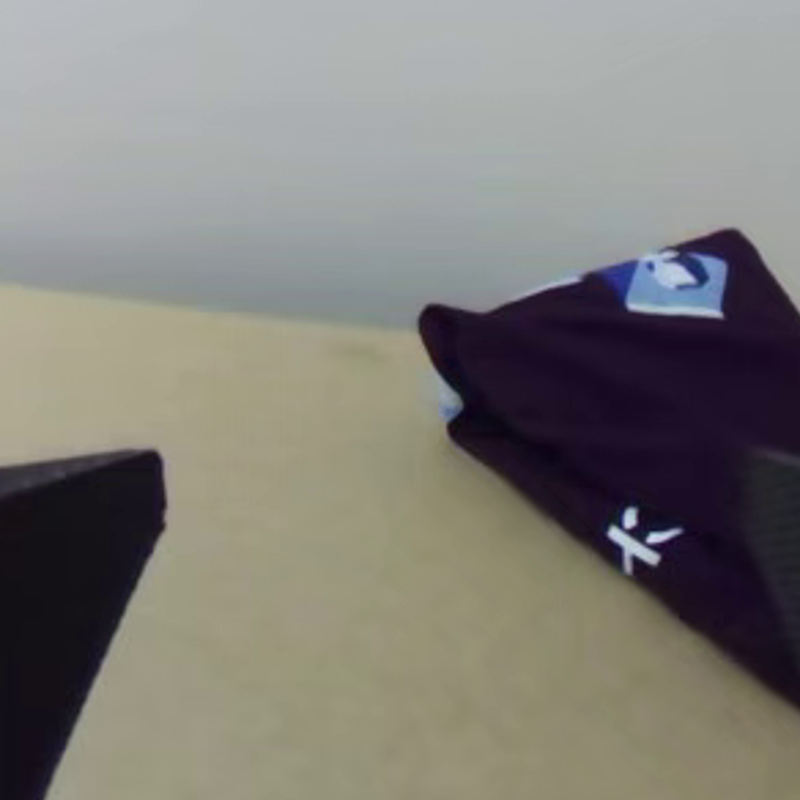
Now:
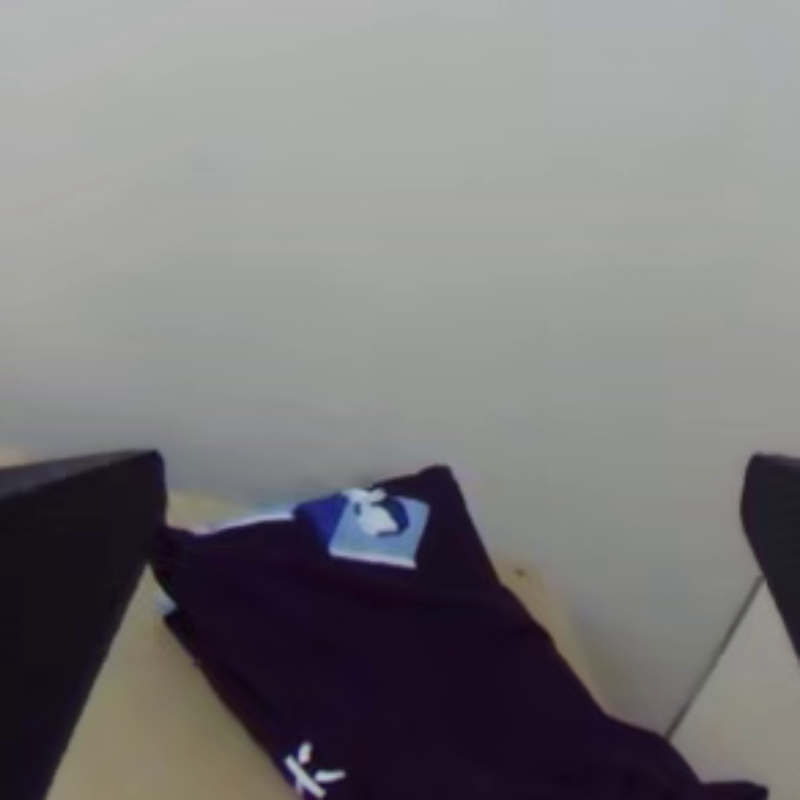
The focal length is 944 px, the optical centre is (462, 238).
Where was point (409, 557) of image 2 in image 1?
[715, 308]
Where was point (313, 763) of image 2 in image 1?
[641, 526]
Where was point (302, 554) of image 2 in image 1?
[600, 310]
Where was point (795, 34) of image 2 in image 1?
out of view
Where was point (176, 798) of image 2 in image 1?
[478, 593]
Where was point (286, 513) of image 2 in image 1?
[574, 280]
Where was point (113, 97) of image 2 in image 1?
out of view
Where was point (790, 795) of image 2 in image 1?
out of view
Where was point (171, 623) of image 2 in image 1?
[455, 423]
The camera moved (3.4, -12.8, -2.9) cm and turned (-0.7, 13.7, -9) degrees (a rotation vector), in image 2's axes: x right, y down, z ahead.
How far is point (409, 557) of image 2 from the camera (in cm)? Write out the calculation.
Match in image 1: (715, 308)
Lens distortion: too large to triangulate
Depth by eye ≈ 46.7 cm
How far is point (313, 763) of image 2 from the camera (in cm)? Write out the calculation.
Match in image 1: (641, 526)
Lens distortion: too large to triangulate
Depth by eye ≈ 36.7 cm
